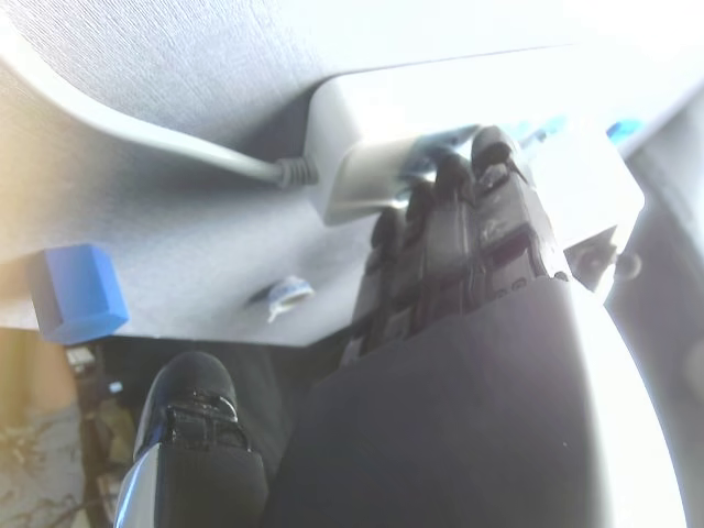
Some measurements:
[request] What is the depth value of pixel column 42, row 257 (metres)? Roughly is fine.
[reply] 0.15 meters
[request] Which sits in front relative to the camera, pixel column 48, row 65 or pixel column 405, row 67?
[reply] pixel column 48, row 65
[request] Camera-to-pixel column 651, row 70 range (metres)? Roughly is fine.
[reply] 0.28 meters
